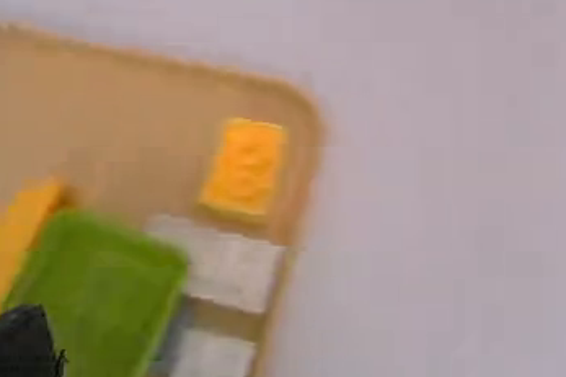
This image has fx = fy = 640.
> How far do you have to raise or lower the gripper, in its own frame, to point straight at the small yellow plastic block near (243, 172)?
Down 9.6 centimetres
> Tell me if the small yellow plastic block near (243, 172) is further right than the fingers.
No
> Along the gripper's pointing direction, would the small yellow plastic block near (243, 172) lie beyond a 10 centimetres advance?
Yes
